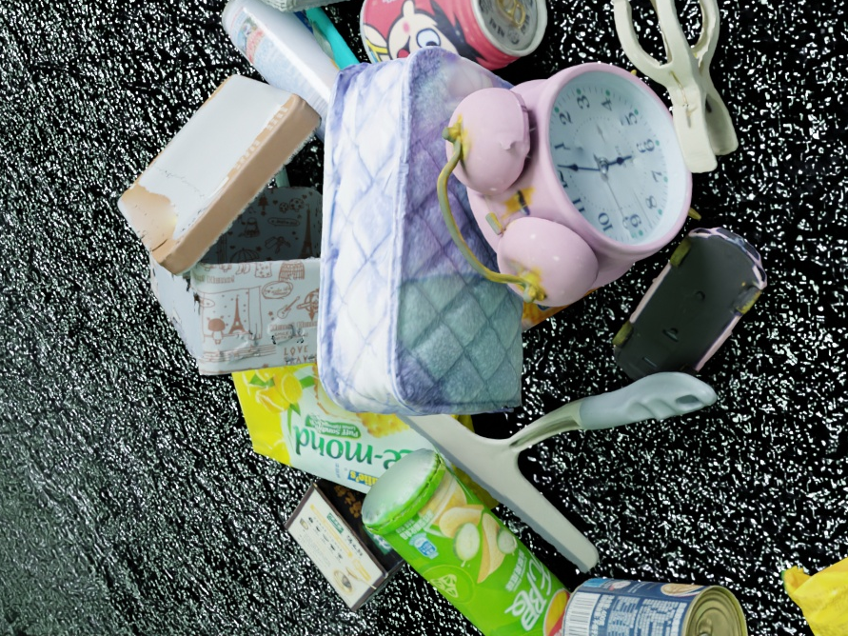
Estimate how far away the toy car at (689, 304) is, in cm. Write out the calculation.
Edge pixels: (738, 235), (636, 379)
True size ≈ 10.3 cm
Size in pixels = √((738 - 636)² + (379 - 235)²) = 176 px
Focal length ≈ 870 px
Depth = focal length × true size / size in pixels = 870 × 10.3 / 176 = 50.9 cm
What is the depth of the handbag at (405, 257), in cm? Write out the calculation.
Edge pixels: (424, 47), (424, 415)
True size ≈ 20.5 cm
Size in pixels = 415 - 47 = 368 px
Depth = focal length × true size / size in pixels = 870 × 20.5 / 368 = 48.5 cm
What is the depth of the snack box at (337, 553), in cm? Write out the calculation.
Edge pixels: (308, 489), (384, 585)
True size ≈ 11.9 cm
Size in pixels = √((384 - 308)² + (585 - 489)²) = 122 px
Depth = focal length × true size / size in pixels = 870 × 11.9 / 122 = 84.9 cm
